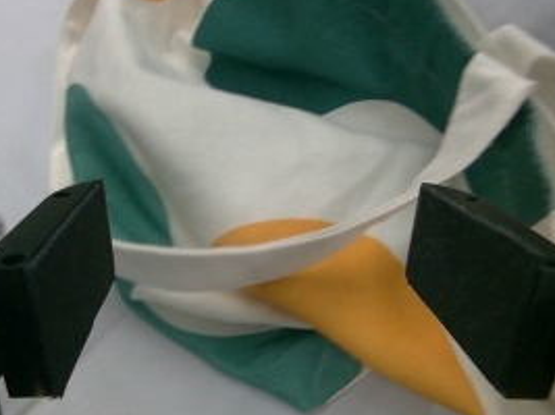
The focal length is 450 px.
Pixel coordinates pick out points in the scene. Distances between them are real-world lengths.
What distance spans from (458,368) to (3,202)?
244mm

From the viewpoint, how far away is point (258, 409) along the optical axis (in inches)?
7.91

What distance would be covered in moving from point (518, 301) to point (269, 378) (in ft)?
0.47

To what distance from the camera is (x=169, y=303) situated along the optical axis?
0.637 feet

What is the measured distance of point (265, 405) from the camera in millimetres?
202

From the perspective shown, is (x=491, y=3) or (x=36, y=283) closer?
(x=36, y=283)

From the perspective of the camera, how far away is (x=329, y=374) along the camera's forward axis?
0.21 metres

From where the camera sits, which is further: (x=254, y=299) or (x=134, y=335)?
(x=134, y=335)

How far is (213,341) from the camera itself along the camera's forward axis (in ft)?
0.68

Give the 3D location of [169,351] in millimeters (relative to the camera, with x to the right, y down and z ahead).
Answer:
(-52, 69, 209)

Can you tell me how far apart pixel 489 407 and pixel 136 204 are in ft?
0.57

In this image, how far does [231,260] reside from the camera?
0.15 metres

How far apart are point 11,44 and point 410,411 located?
1.160 ft

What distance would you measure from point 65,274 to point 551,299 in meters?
0.08

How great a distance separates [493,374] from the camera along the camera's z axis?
0.276 feet

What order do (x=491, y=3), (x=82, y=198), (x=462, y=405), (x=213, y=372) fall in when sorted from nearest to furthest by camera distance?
(x=82, y=198)
(x=462, y=405)
(x=213, y=372)
(x=491, y=3)

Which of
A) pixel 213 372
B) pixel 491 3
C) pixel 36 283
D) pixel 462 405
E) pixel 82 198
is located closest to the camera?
pixel 36 283

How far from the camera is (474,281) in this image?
9.0 centimetres

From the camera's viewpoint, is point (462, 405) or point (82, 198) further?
point (462, 405)

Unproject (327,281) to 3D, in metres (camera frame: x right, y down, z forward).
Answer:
(0.019, 0.030, 0.183)

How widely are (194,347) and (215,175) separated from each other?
8.0cm

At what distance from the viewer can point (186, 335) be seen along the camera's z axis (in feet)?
0.68

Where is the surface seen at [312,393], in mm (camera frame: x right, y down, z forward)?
(16, 84, 203)
